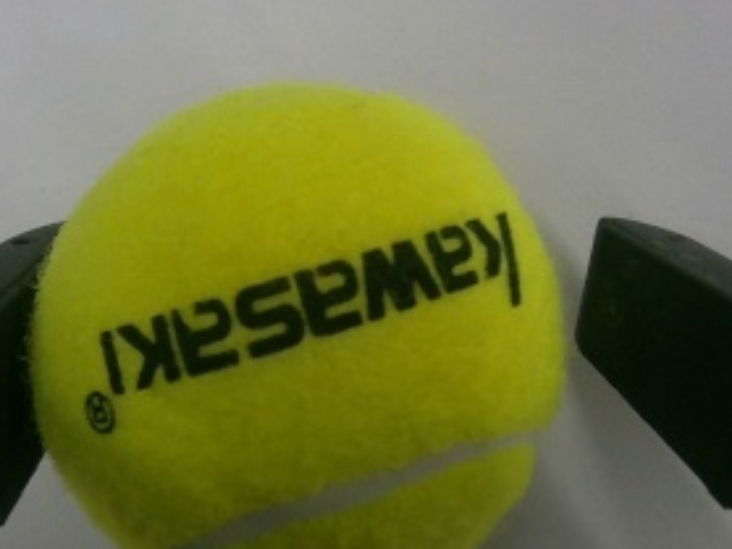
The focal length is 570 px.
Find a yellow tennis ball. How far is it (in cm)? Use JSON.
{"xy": [297, 319], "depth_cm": 6.1}
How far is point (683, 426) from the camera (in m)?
0.075
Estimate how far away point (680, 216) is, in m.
0.108
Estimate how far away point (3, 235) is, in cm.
12.4
